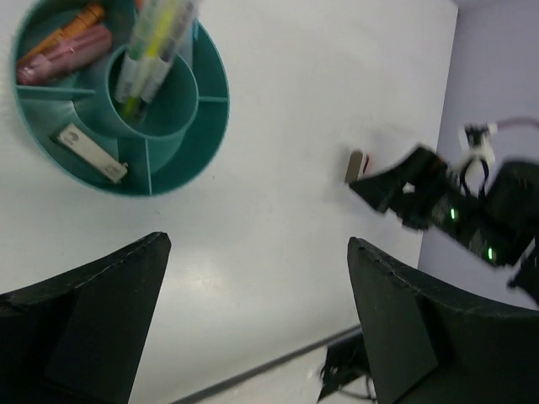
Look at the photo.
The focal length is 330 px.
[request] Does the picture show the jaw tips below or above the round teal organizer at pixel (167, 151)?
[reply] below
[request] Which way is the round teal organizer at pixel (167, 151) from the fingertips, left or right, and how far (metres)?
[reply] 0.095 to the left
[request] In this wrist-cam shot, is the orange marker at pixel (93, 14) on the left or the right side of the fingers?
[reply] left
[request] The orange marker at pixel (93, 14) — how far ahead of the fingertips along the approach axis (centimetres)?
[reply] 18.0
